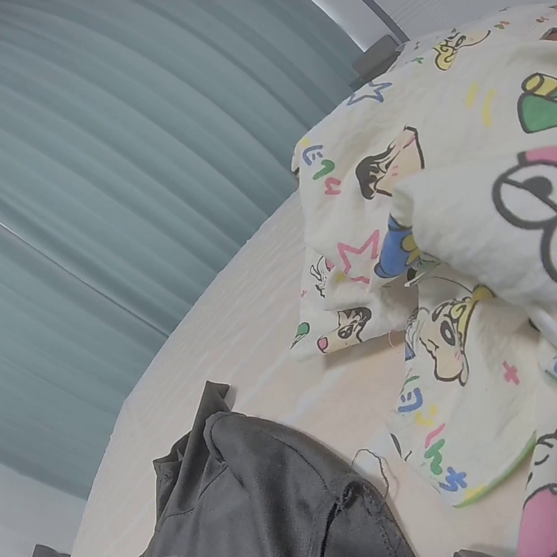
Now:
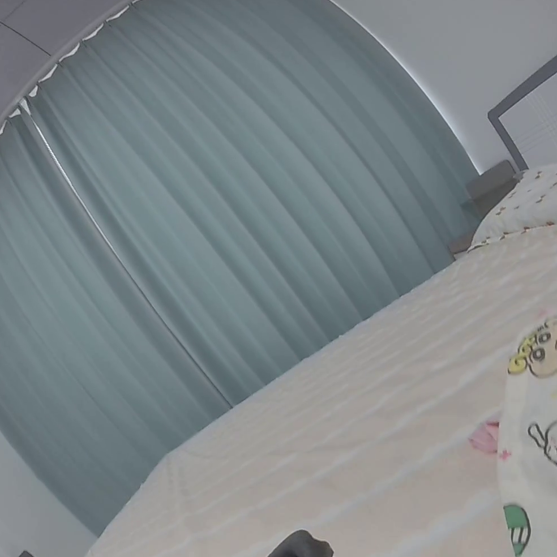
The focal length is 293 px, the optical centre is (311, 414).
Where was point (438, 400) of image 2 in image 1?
[297, 272]
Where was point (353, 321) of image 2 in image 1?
[262, 223]
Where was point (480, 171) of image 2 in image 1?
[364, 48]
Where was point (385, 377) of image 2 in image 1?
[269, 267]
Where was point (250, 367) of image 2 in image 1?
[176, 295]
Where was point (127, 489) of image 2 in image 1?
[104, 449]
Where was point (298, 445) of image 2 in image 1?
[210, 343]
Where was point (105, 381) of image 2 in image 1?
[46, 357]
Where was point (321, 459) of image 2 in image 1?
[223, 346]
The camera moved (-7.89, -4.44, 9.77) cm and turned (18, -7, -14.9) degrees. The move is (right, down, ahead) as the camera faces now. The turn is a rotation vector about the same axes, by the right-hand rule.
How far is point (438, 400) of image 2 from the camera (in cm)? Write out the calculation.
Same point in image 1: (297, 272)
Lens distortion: too large to triangulate
Depth ≈ 31.1 cm
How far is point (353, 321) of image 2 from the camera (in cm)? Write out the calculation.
Same point in image 1: (262, 223)
Lens distortion: too large to triangulate
Depth ≈ 130.3 cm
